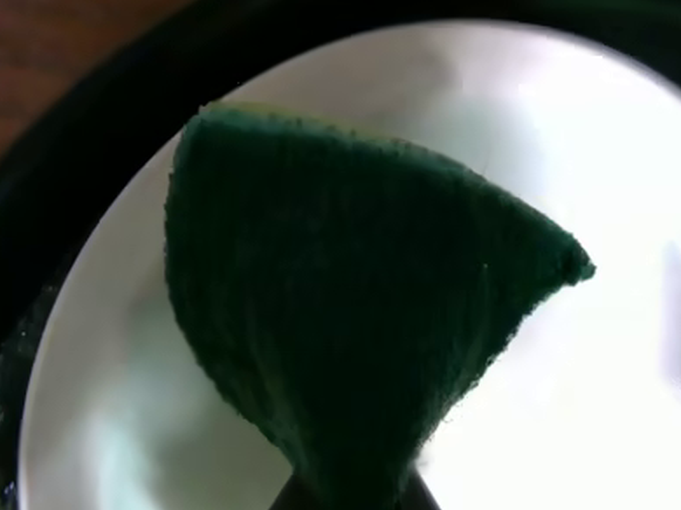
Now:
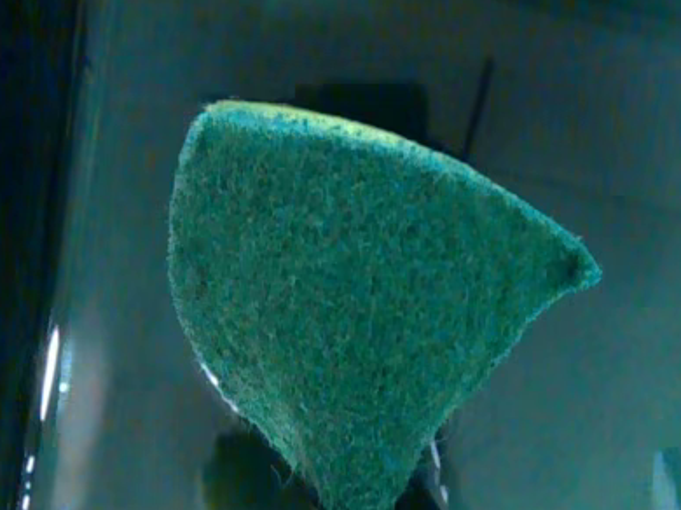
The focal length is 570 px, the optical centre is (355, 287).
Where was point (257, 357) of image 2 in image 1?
moved
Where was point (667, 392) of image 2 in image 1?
out of view
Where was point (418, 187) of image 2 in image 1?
moved
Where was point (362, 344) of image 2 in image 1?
moved
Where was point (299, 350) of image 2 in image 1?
moved
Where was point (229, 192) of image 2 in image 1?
moved
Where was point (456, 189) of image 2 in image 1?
moved
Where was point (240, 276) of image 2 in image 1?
moved
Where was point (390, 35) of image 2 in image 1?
out of view
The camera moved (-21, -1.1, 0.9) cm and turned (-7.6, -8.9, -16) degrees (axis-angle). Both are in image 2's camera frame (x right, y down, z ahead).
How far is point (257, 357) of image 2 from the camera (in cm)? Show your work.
Same point in image 1: it moved, so can't triangulate
Depth by eye ≈ 7.8 cm
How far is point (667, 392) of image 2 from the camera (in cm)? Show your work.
Same point in image 1: out of view, so can't triangulate
Depth by eye ≈ 13.0 cm
